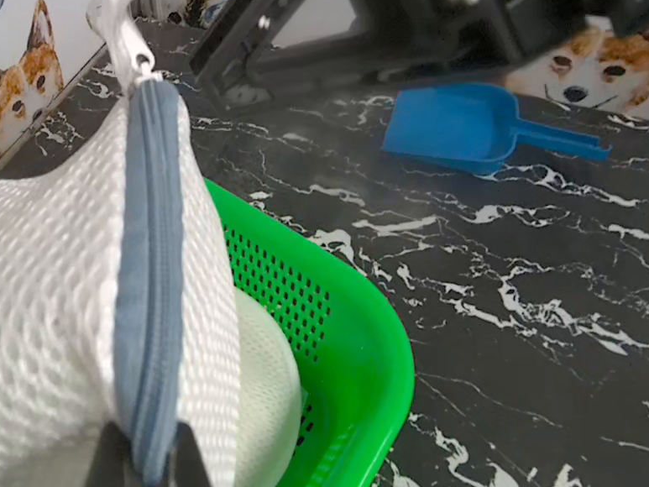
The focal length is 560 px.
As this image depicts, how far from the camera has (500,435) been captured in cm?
46.7

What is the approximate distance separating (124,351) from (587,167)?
61.1 cm

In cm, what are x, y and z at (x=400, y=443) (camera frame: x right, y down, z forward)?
(4.2, 12.5, 45.3)

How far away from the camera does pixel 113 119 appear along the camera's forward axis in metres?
0.116

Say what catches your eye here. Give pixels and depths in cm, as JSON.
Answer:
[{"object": "green basket", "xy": [379, 364], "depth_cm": 38.4}]

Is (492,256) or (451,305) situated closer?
(451,305)

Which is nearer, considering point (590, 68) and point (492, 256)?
point (492, 256)

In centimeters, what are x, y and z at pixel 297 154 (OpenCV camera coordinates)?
(-3.2, -8.9, 60.9)

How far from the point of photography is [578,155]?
0.643 metres

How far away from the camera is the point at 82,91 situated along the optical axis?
2.098 ft

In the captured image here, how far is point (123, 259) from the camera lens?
10.0cm

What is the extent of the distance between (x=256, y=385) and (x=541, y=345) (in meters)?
0.225

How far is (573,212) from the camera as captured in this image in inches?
23.57

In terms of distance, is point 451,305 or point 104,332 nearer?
point 104,332

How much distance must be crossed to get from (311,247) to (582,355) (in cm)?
22.2

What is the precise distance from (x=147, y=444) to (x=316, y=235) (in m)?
0.464

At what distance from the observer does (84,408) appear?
0.316 feet

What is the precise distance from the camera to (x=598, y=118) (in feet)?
2.232
